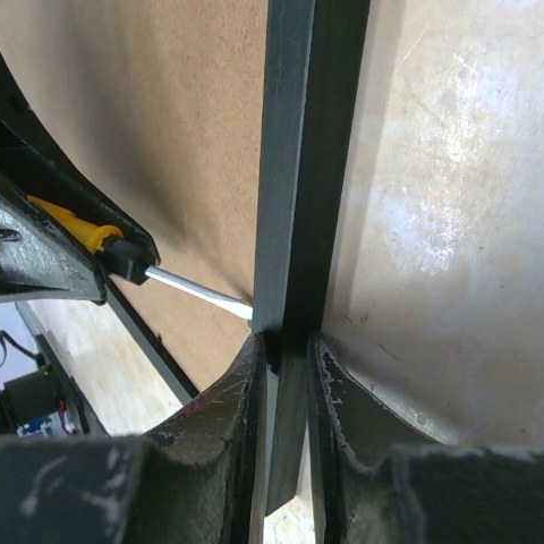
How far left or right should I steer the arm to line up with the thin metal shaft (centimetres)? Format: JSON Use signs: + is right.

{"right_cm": -2.4}

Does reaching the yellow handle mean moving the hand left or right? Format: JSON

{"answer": "left"}

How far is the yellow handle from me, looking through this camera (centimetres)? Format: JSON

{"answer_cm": 16.9}

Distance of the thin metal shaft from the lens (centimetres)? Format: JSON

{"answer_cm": 16.5}

